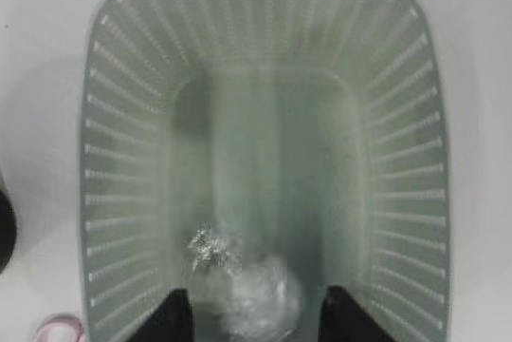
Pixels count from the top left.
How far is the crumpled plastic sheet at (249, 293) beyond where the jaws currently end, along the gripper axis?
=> Approximately 137 millimetres.
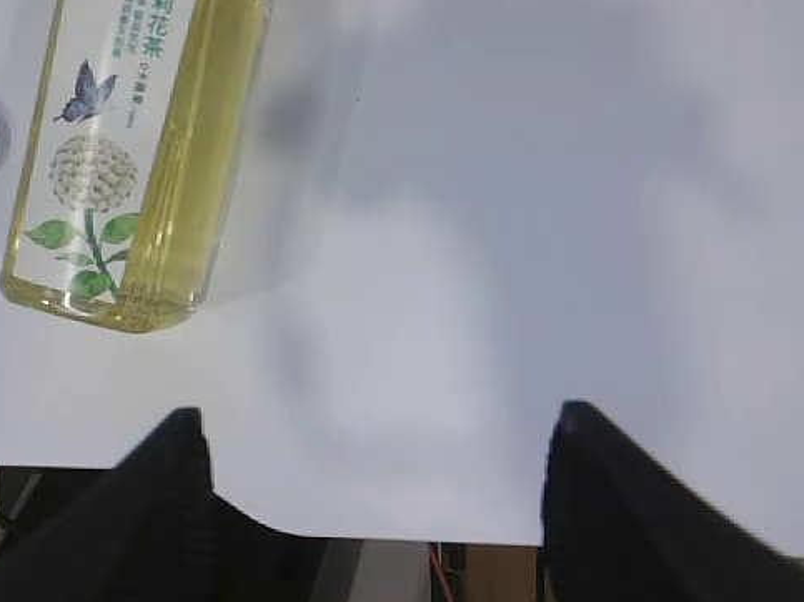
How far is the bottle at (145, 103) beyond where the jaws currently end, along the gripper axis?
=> Approximately 162 millimetres.
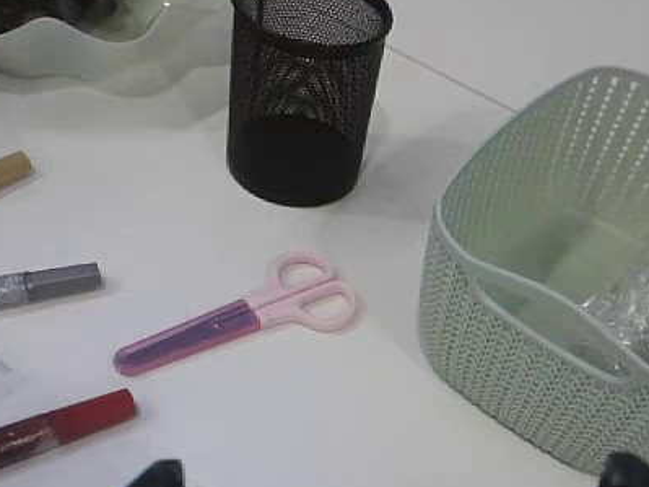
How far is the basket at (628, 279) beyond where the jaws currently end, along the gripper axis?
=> Approximately 276 millimetres.
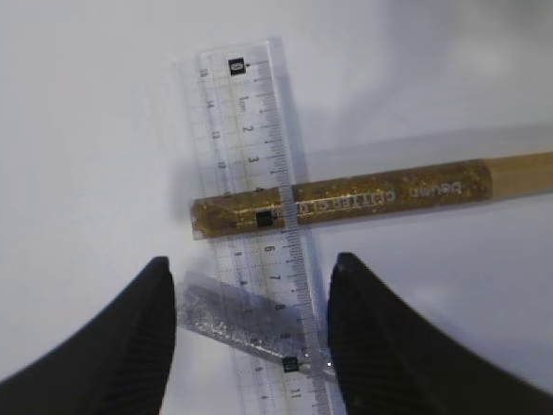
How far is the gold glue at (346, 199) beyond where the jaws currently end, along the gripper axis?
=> Approximately 33 millimetres.
